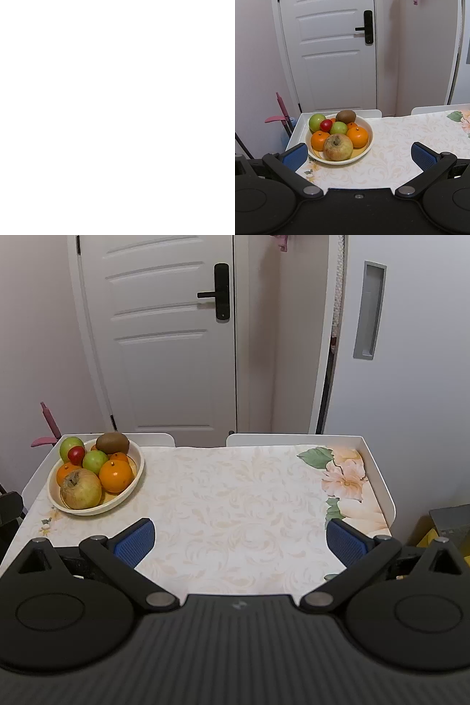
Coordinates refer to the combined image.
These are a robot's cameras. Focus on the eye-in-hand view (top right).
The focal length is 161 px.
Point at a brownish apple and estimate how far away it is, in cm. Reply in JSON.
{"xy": [338, 147], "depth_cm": 35.8}
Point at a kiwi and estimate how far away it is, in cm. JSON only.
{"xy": [346, 116], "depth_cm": 46.4}
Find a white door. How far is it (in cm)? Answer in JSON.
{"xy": [331, 33], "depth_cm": 116.3}
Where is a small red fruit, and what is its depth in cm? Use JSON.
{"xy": [326, 125], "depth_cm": 42.1}
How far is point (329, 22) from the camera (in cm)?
111.0
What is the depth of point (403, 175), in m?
0.351
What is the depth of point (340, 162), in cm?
35.6
